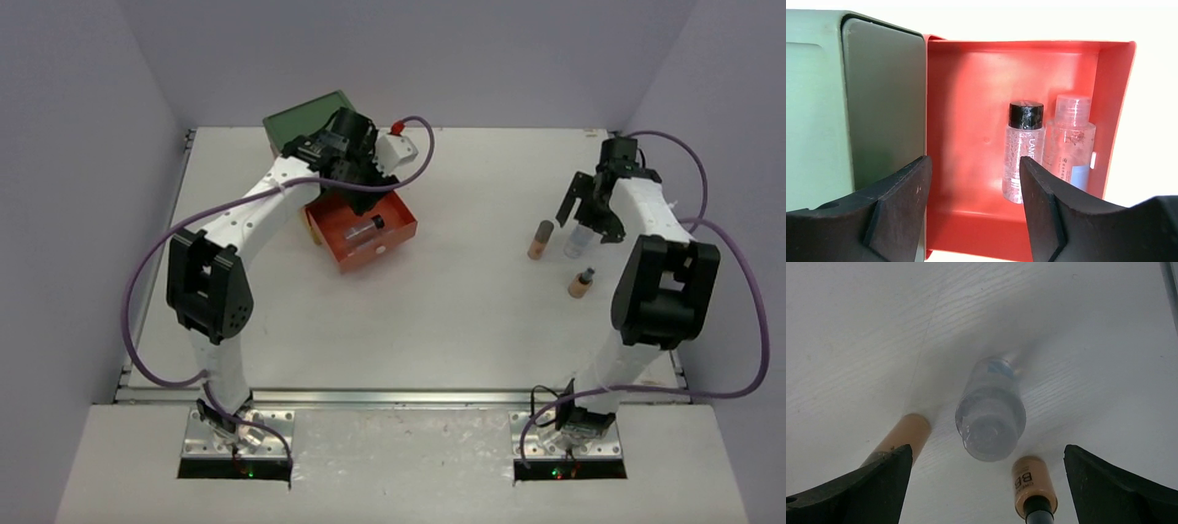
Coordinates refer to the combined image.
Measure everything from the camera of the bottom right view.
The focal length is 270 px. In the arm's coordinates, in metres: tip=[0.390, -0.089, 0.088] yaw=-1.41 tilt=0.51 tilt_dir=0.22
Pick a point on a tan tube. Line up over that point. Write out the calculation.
Tan tube: pixel (900, 438)
Spot straight below the gripper: (986, 452)
Offset right in the image: about -0.070 m
Offset up in the image: about -0.017 m, after correcting for the viewing angle (in raw pixels, the point is above the landing spot)
Image right, in the arm's axes = (cos(yaw), sin(yaw)) = (cos(-1.41), sin(-1.41)) = (0.160, -0.987)
Image up, in the arm's axes = (-sin(yaw), cos(yaw)) = (0.987, 0.160)
Move = offset right * image right + offset up * image up = -0.070 * (0.160, -0.987) + (-0.017) * (0.987, 0.160) = (-0.028, 0.066) m
New position = tip + move = (0.390, -0.089) + (-0.028, 0.066) = (0.362, -0.023) m
Distance to move = sqrt((-0.028)^2 + 0.066^2) = 0.072 m
Lined up before the move (within 0.02 m)? 0.072 >= 0.02, so no
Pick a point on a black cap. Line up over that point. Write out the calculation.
Black cap: pixel (1035, 500)
Spot straight below the gripper: (986, 452)
Offset right in the image: about 0.037 m
Offset up in the image: about -0.067 m
Image right, in the arm's axes = (cos(yaw), sin(yaw)) = (cos(-1.41), sin(-1.41)) = (0.160, -0.987)
Image up, in the arm's axes = (-sin(yaw), cos(yaw)) = (0.987, 0.160)
Move = offset right * image right + offset up * image up = 0.037 * (0.160, -0.987) + (-0.067) * (0.987, 0.160) = (-0.060, -0.047) m
New position = tip + move = (0.390, -0.089) + (-0.060, -0.047) = (0.330, -0.136) m
Distance to move = sqrt((-0.060)^2 + (-0.047)^2) = 0.076 m
Lined up before the move (within 0.02 m)? 0.076 >= 0.02, so no
